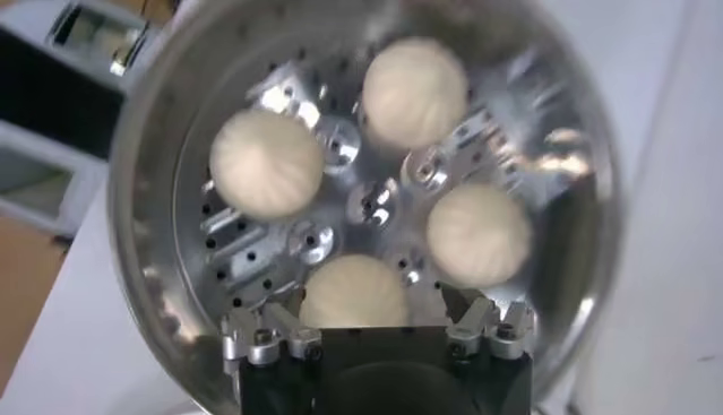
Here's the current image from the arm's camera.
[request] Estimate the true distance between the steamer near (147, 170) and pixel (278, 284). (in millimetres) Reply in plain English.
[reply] Pixel (278, 284) lies at a distance from the steamer near (147, 170) of about 112 millimetres.
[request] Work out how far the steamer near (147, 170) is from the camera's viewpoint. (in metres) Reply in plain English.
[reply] The steamer near (147, 170) has a depth from the camera of 0.209 metres.
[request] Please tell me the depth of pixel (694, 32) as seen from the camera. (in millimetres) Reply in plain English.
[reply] Relative to the camera, pixel (694, 32) sits at a depth of 502 millimetres.
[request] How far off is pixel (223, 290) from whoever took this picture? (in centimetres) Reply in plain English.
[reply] Pixel (223, 290) is at a depth of 25.5 centimetres.
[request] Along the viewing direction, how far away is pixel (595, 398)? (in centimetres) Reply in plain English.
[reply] Pixel (595, 398) sits 43.8 centimetres from the camera.
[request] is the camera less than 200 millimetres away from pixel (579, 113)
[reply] no
